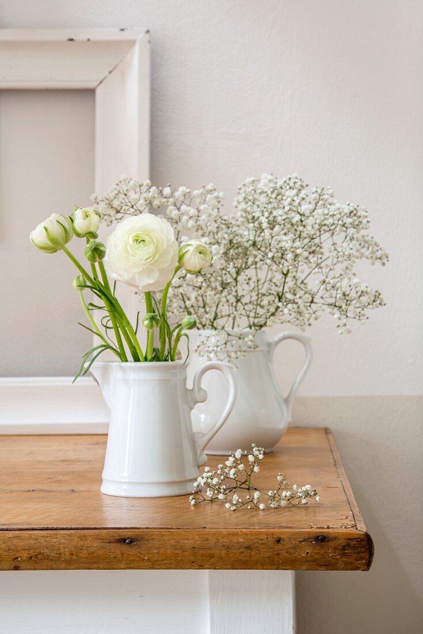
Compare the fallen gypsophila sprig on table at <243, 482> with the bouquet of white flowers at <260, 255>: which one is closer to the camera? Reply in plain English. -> That would be the fallen gypsophila sprig on table.
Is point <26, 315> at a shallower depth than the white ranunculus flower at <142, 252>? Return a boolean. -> false
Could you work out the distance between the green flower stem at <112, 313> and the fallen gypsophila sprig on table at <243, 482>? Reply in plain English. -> roughly 23.3 cm
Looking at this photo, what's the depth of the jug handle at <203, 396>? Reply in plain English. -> Roughly 104.1 cm from the viewpoint.
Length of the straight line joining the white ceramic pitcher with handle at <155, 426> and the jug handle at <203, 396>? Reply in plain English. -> That's roughly 7.6 cm.
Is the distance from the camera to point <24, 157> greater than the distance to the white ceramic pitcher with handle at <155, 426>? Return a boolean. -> true
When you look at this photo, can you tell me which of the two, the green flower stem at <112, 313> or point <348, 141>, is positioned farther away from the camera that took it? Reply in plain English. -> Point <348, 141> is the farther one.
